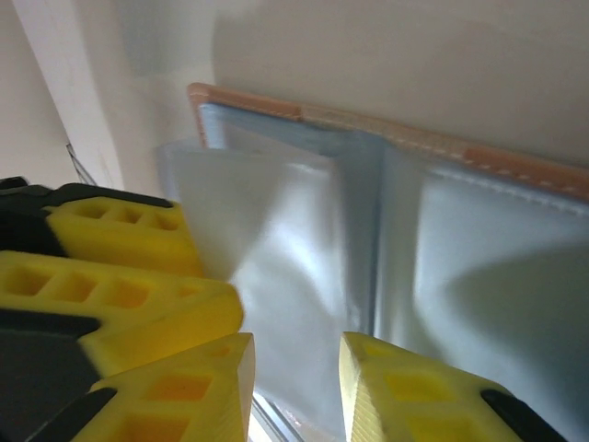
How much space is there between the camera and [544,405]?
72 mm

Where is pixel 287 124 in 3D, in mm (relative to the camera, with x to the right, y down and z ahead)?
(-1, -27, 100)

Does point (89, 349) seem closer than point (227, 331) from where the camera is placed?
Yes

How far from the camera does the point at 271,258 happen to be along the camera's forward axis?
10.3 cm

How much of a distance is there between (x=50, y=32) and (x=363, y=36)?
0.375m

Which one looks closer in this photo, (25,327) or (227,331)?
(25,327)

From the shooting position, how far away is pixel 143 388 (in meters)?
0.064

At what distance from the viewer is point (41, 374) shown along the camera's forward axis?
0.262 ft

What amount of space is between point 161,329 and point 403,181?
0.213 feet

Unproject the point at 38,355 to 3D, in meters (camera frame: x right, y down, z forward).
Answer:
(-0.055, 0.029, 0.077)

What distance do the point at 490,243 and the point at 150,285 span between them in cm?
8.0

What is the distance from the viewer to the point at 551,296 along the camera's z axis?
0.062 metres

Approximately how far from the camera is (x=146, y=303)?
0.089m

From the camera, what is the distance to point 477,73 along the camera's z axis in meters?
0.059

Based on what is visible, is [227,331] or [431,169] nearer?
[431,169]

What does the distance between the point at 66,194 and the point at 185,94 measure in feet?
0.201

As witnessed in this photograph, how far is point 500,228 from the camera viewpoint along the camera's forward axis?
65 mm
